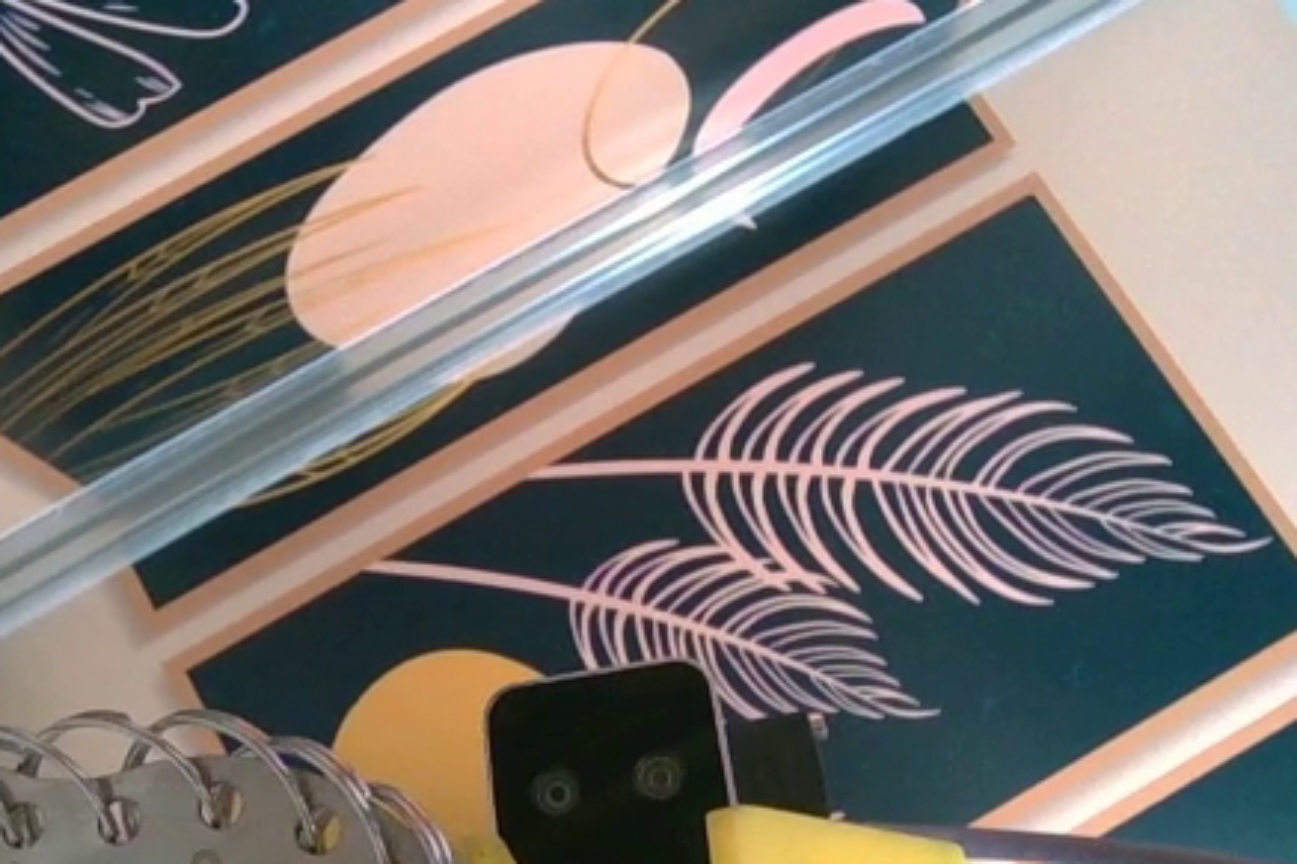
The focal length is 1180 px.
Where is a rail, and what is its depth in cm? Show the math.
Location: (556, 301)
Edge pixels: (571, 227), (608, 294)
Apparent size = sqrt((608 - 571)^2 + (294 - 227)^2) = 77 px
Real size ≈ 4.8 cm
Depth = focal length * real size / apparent size = 1180 * 4.8 / 77 = 73.6 cm
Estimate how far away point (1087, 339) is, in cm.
72.1
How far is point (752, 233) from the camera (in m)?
0.750
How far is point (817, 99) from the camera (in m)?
0.727
